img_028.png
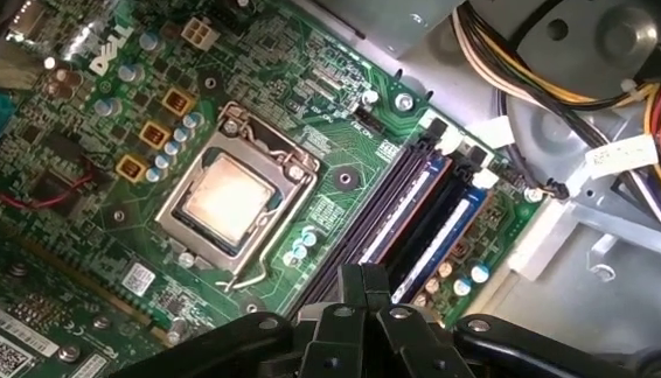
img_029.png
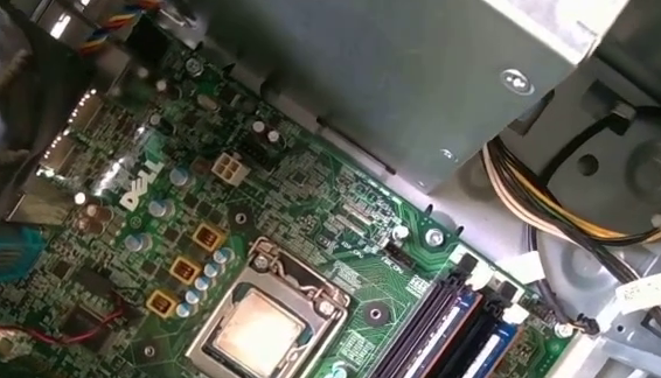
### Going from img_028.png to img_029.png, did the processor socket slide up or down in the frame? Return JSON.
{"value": "down"}

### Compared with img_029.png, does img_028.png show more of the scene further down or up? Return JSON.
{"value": "down"}

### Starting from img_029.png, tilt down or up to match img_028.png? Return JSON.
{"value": "down"}

